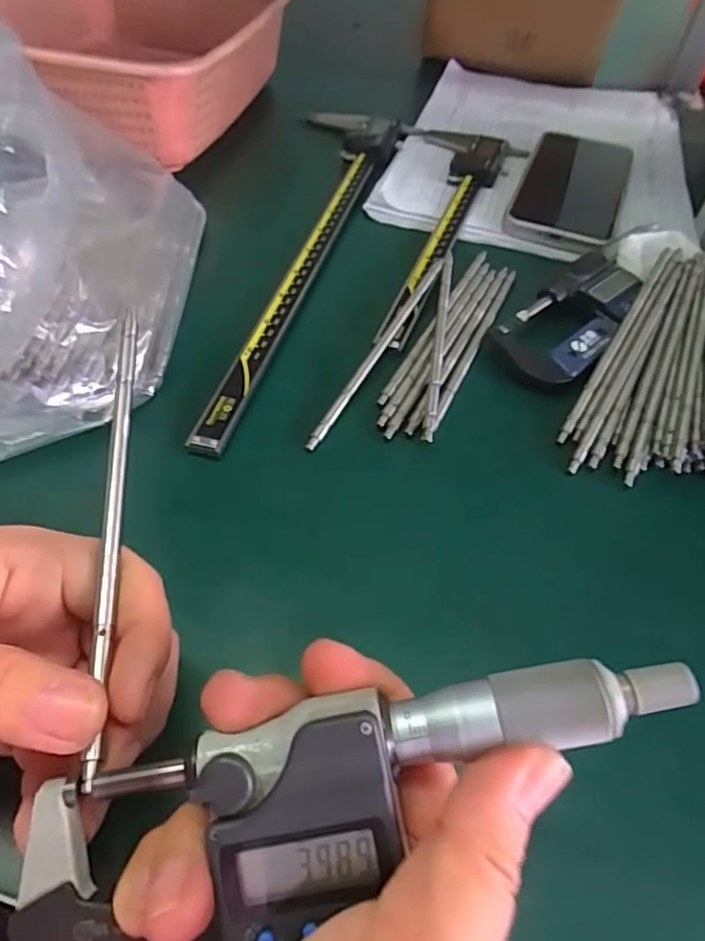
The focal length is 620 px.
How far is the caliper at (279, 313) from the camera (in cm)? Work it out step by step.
Edges: (380, 117), (185, 447)
True size parallel to the image plane ≈ 24.4 cm
Size in pixels = √((380 − 185)² + (447 − 117)²) = 383 px
Distance = focal length × true size / size in pixels = 620 × 24.4 / 383 = 39.5 cm
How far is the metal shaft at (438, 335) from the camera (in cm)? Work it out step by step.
Edges: (450, 251), (428, 442)
True size parallel to the image plane ≈ 10.3 cm
Size in pixels = √((450 − 428)² + (442 − 251)²) = 192 px
Distance = focal length × true size / size in pixels = 620 × 10.3 / 192 = 33.3 cm
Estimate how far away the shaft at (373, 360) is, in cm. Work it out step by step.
Edges: (442, 259), (307, 449)
True size parallel to the image plane ≈ 12.3 cm
Size in pixels = √((442 − 307)² + (449 − 259)²) = 233 px
Distance = focal length × true size / size in pixels = 620 × 12.3 / 233 = 32.7 cm
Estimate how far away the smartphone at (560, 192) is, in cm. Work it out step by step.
Edges: (582, 137), (549, 245)
True size parallel to the image plane ≈ 8.1 cm
Size in pixels = √((582 − 549)² + (245 − 137)²) = 113 px
Distance = focal length × true size / size in pixels = 620 × 8.1 / 113 = 44.4 cm
